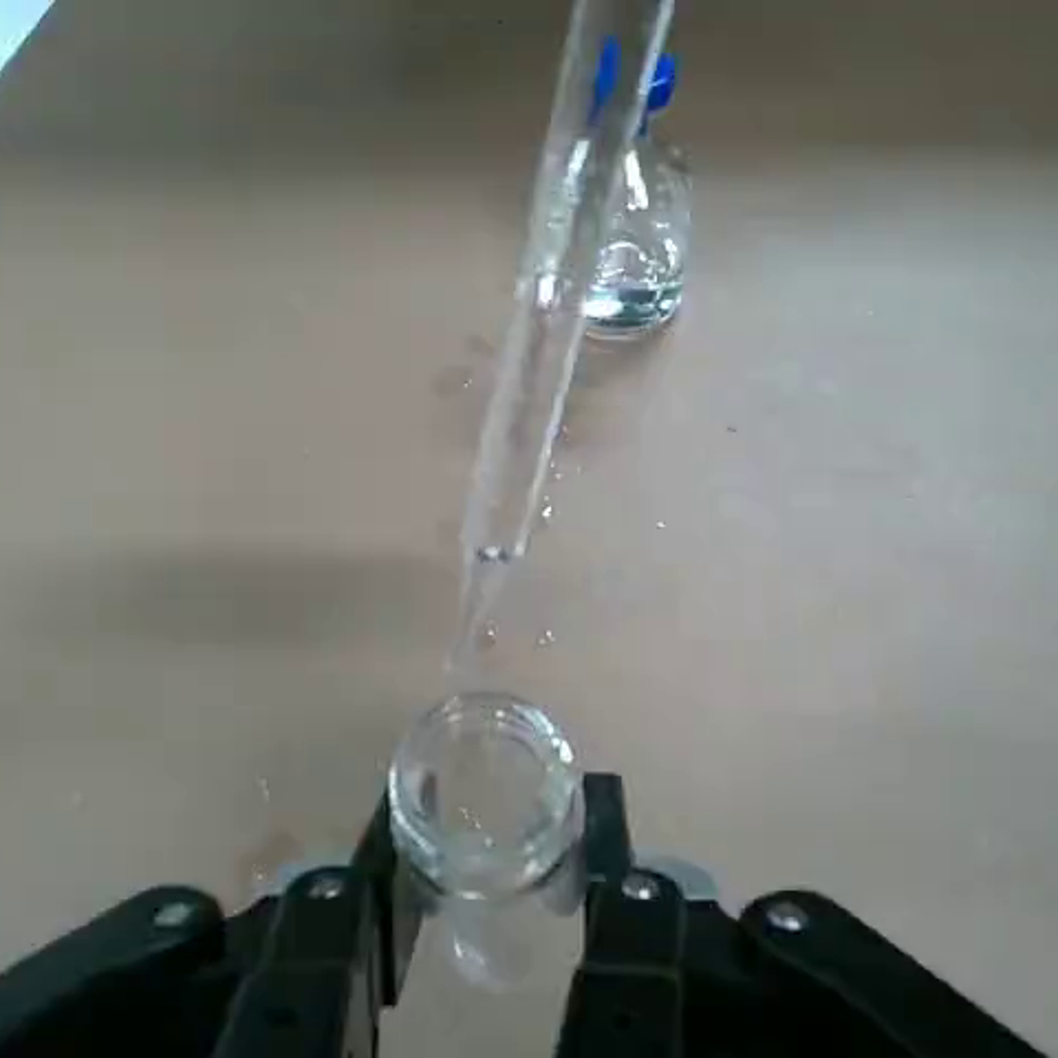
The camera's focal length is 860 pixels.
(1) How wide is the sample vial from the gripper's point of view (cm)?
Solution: 2.8
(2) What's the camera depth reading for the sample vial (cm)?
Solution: 13.2
